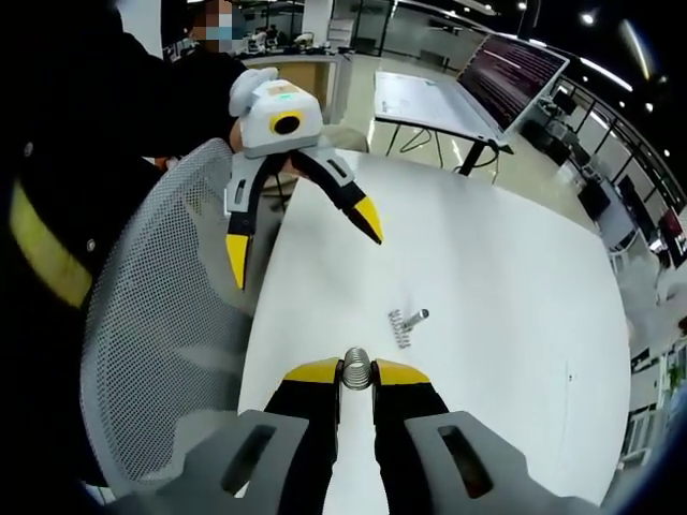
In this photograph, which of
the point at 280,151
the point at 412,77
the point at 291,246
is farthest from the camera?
the point at 412,77

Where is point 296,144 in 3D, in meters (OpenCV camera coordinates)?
(-0.052, -0.111, 0.189)

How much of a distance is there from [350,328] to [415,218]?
228 millimetres

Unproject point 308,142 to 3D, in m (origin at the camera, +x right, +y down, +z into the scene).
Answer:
(-0.042, -0.116, 0.195)

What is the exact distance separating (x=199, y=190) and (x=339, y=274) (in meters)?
0.217

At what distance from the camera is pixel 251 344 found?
25.5 centimetres

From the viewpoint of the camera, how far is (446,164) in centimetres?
181.3

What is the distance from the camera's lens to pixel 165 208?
0.575 ft

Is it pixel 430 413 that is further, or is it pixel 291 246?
pixel 291 246

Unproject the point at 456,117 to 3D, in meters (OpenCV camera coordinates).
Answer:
(0.207, -0.288, 0.350)

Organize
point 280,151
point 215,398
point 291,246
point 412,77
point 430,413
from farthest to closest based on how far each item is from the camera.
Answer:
point 412,77, point 291,246, point 215,398, point 280,151, point 430,413

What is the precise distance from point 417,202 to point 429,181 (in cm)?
8.4

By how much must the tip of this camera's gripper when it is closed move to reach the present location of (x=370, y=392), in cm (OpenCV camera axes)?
(1.8, 9.5, 11.8)

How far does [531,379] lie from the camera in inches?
10.10

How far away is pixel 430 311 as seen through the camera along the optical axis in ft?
0.999

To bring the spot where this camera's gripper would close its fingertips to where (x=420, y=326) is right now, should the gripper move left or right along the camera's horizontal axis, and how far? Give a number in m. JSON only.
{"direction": "right", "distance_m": 0.088}

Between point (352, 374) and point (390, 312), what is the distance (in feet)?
0.641

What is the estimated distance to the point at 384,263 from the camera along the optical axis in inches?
13.22

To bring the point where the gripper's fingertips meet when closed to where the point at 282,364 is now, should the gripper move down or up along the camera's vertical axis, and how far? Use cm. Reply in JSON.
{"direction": "down", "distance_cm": 6.2}

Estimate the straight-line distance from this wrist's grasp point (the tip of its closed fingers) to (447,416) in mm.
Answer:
77

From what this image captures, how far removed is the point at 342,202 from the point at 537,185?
10.600 feet

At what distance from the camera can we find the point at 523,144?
9.340 feet

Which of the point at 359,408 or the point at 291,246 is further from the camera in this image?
the point at 291,246

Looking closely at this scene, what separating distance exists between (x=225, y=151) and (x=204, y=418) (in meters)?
0.328

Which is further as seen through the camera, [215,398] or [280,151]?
[215,398]

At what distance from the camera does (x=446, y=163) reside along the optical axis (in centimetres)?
181.9

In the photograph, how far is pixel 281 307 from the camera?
0.285m
